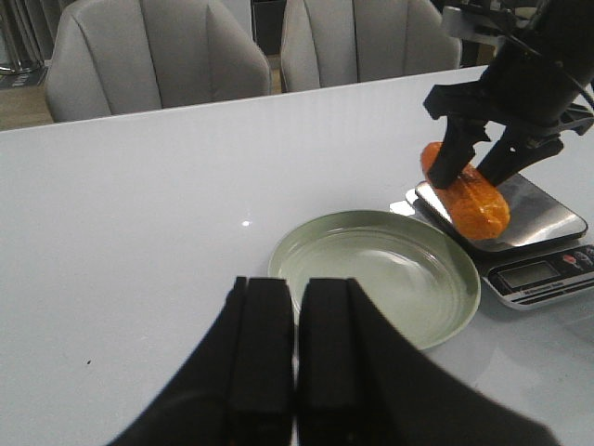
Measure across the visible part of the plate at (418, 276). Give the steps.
Physical size ≈ 19.7 cm
Edge pixels: (278, 244), (478, 301)
Size in the image = √((478 - 278)² + (301 - 244)²) = 208 px
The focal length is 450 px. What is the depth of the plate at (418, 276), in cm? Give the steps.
Distance = focal length · physical size / size in the image = 450 · 19.7 / 208 = 42.6 cm
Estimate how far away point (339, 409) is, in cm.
7.5
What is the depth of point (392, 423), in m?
0.06
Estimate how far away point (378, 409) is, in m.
0.07
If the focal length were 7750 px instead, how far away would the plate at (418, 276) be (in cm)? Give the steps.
Distance = focal length · physical size / size in the image = 7750 · 19.7 / 208 = 734.0 cm
